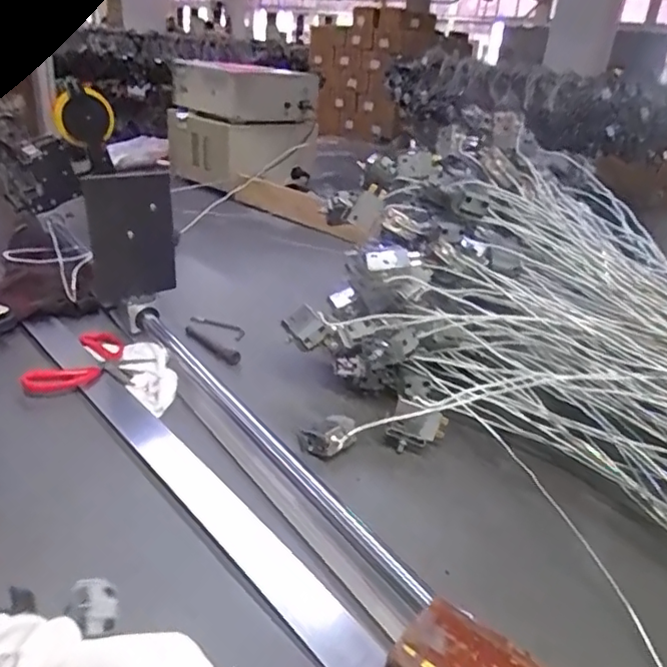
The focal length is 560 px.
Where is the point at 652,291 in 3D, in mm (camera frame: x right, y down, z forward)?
(335, -44, 591)

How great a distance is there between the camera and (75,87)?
950 mm

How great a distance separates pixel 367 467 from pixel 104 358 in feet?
1.09

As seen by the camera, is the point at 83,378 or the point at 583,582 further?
the point at 83,378

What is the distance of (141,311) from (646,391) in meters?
0.56

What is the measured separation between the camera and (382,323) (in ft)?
2.01

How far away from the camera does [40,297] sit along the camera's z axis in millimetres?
746

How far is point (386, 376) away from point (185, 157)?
3.346 feet

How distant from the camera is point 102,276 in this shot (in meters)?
0.66

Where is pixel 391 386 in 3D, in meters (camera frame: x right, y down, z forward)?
(0.065, 0.060, 0.641)

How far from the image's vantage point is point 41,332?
0.69 metres

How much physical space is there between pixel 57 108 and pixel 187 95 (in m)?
0.50

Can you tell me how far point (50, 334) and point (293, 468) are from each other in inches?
16.05

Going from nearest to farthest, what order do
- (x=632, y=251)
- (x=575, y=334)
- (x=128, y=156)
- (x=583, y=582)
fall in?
(x=583, y=582) < (x=575, y=334) < (x=632, y=251) < (x=128, y=156)

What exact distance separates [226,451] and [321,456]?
9.0cm

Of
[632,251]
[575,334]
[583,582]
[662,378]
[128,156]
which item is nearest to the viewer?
[583,582]

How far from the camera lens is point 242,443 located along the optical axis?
532mm

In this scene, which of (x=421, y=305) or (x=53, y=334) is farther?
(x=53, y=334)

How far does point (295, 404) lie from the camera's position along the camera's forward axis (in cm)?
61.8

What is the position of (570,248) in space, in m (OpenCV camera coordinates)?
(0.265, -0.095, 0.630)

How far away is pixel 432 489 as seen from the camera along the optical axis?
532 mm

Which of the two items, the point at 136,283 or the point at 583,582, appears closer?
the point at 583,582

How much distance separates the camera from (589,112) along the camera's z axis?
7.360ft
